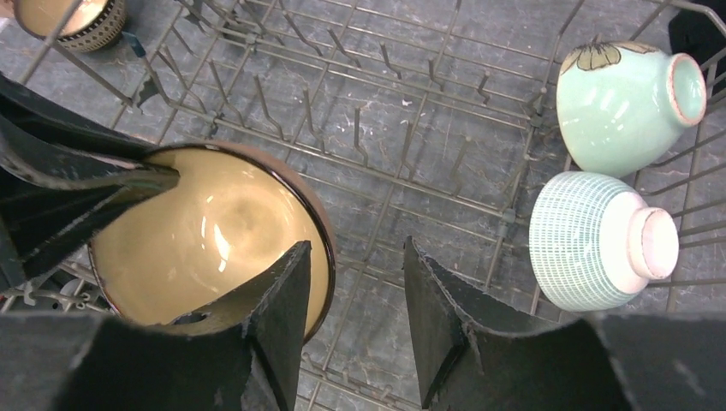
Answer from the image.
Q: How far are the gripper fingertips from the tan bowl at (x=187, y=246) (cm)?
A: 13
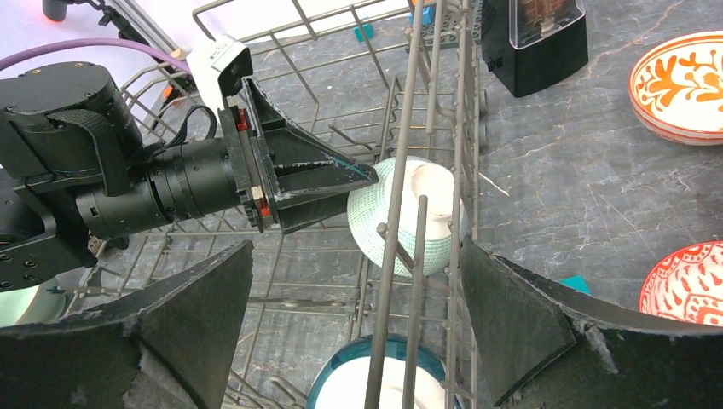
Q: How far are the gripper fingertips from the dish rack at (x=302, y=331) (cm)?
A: 29
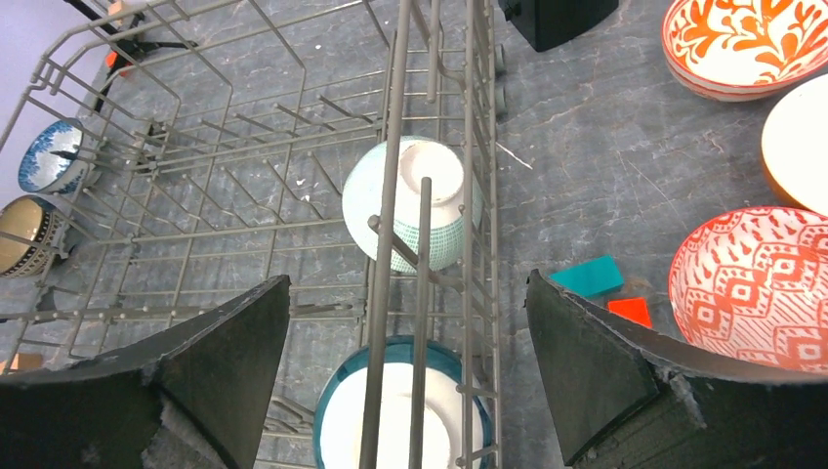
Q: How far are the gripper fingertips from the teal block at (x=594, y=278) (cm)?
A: 22
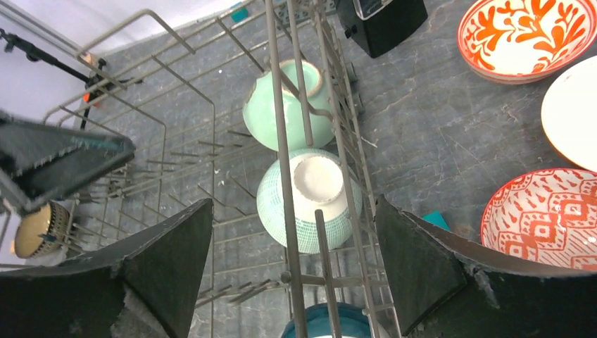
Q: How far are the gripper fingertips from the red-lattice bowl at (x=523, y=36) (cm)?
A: 35
